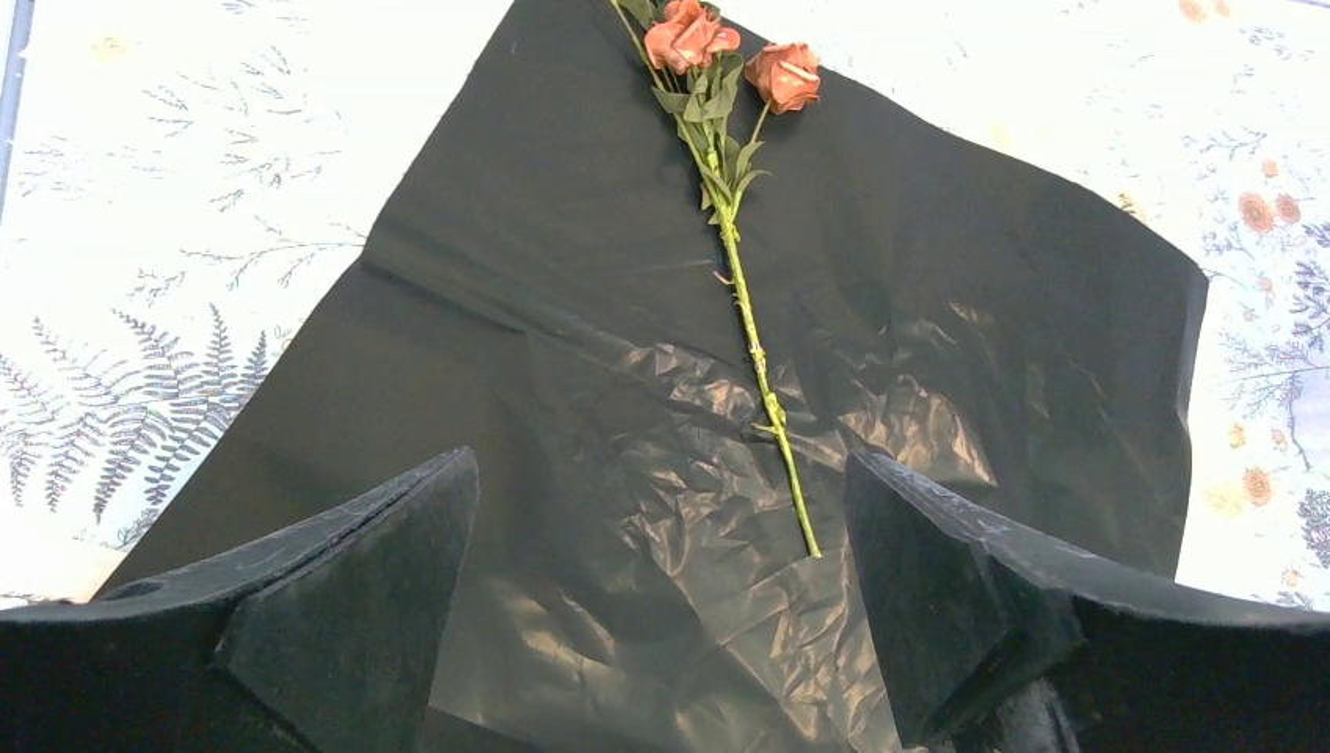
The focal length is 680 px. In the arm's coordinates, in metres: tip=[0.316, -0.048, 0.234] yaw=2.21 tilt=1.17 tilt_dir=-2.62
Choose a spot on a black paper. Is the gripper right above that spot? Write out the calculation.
Black paper: at (981, 306)
Going straight down, the gripper lands at: (551, 531)
Offset right in the picture ≈ 0.282 m
Offset up in the picture ≈ 0.154 m
Picture right, in the arm's axes = (cos(yaw), sin(yaw)) = (cos(2.21), sin(2.21)) = (-0.597, 0.803)
Picture up, in the arm's axes = (-sin(yaw), cos(yaw)) = (-0.803, -0.597)
Move = offset right × picture right + offset up × picture up = 0.282 × (-0.597, 0.803) + 0.154 × (-0.803, -0.597) = (-0.292, 0.135) m
Target = tip + move = (0.316, -0.048) + (-0.292, 0.135) = (0.024, 0.087) m
Length of the move = √((-0.292)² + 0.135²) = 0.322 m
Lined up (within 0.02 m)? 0.322 ≥ 0.02, so no
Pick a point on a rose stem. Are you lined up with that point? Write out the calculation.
Rose stem: at (726, 210)
Going straight down, the gripper lands at: (551, 531)
Offset right in the picture ≈ 0.095 m
Offset up in the picture ≈ 0.193 m
Picture right, in the arm's axes = (cos(yaw), sin(yaw)) = (cos(2.21), sin(2.21)) = (-0.597, 0.803)
Picture up, in the arm's axes = (-sin(yaw), cos(yaw)) = (-0.803, -0.597)
Move = offset right × picture right + offset up × picture up = 0.095 × (-0.597, 0.803) + 0.193 × (-0.803, -0.597) = (-0.212, -0.039) m
Target = tip + move = (0.316, -0.048) + (-0.212, -0.039) = (0.104, -0.087) m
Length of the move = √((-0.212)² + (-0.039)²) = 0.216 m
Lined up (within 0.02 m)? 0.216 ≥ 0.02, so no
